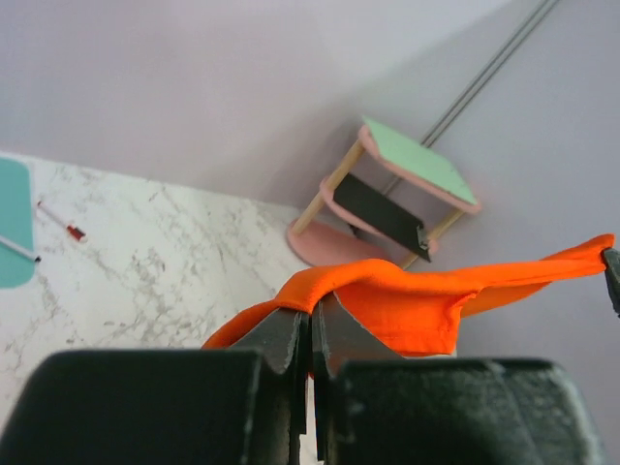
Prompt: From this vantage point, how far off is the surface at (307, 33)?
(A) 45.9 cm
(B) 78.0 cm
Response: (B)

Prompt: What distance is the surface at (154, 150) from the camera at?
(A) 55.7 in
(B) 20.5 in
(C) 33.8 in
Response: (C)

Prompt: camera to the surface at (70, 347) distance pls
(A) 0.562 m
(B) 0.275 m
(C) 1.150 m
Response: (A)

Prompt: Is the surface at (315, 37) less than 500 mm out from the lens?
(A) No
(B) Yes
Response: (A)

